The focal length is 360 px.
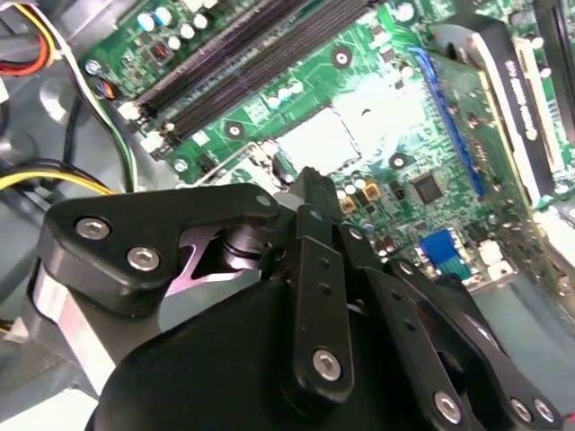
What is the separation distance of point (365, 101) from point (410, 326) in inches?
6.15

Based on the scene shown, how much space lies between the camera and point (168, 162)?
0.229 meters

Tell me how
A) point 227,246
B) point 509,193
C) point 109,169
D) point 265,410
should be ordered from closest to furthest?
point 265,410
point 227,246
point 509,193
point 109,169

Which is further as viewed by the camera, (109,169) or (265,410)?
(109,169)

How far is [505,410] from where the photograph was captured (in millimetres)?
79

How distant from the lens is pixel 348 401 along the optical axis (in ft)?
0.218

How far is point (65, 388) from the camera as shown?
0.124 meters

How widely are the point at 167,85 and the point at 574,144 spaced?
0.249 metres

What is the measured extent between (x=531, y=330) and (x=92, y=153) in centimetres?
29.0

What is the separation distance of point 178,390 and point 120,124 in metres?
0.204

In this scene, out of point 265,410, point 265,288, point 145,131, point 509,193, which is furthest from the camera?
point 145,131

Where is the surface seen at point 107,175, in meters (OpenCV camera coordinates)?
(-0.125, -0.026, 0.245)

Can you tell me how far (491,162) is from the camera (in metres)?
0.178

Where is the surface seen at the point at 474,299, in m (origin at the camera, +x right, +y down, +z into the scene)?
(0.124, 0.057, 0.233)

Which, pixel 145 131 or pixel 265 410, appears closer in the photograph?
pixel 265 410

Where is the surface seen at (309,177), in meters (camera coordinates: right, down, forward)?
(0.010, -0.016, 0.159)

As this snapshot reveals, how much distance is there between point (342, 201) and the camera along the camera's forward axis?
0.237 metres

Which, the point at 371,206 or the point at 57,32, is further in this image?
the point at 371,206

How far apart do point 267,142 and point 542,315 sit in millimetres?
189

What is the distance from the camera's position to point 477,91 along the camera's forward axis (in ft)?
0.470

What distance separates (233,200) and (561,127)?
0.715 ft

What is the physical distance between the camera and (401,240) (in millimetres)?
263

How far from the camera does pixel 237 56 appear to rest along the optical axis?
0.627 ft
